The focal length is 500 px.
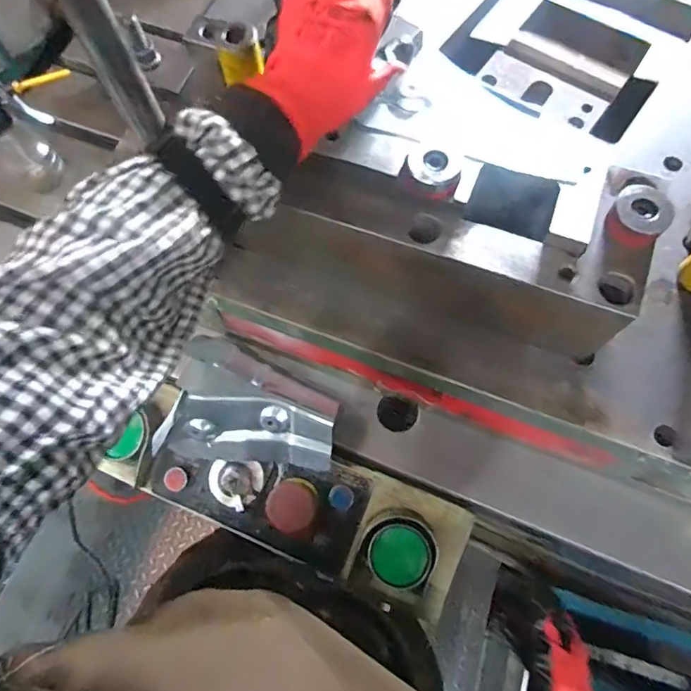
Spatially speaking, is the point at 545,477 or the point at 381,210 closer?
the point at 381,210

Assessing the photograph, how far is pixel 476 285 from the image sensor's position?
1.591 ft

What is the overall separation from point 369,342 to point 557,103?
42.7 cm

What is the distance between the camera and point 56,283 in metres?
0.25

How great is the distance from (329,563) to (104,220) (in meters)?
0.47

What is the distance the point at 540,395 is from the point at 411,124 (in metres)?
0.28

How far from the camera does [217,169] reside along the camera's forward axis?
0.995ft

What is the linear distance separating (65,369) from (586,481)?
0.57 metres

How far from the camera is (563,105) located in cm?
65.9

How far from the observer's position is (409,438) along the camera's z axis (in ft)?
1.96

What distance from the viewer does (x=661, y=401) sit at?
1.537ft

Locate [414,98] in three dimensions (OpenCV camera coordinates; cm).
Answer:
(6.0, -21.4, 43.3)

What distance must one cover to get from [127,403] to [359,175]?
27.2cm

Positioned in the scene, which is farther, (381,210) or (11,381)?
(381,210)

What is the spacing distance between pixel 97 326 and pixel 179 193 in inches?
3.64

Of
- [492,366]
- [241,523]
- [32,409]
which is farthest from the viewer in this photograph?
[241,523]

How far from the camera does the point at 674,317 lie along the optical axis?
49.8cm

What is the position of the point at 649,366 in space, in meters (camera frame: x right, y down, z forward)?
(0.295, 0.020, 0.486)

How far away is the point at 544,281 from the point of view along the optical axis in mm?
403

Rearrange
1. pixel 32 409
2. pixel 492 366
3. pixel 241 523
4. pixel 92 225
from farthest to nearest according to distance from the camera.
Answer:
pixel 241 523 > pixel 492 366 > pixel 92 225 > pixel 32 409

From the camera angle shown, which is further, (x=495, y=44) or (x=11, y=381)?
(x=495, y=44)

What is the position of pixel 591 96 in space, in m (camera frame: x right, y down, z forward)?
(0.325, -0.330, 0.662)

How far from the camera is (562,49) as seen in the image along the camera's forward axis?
0.68 meters
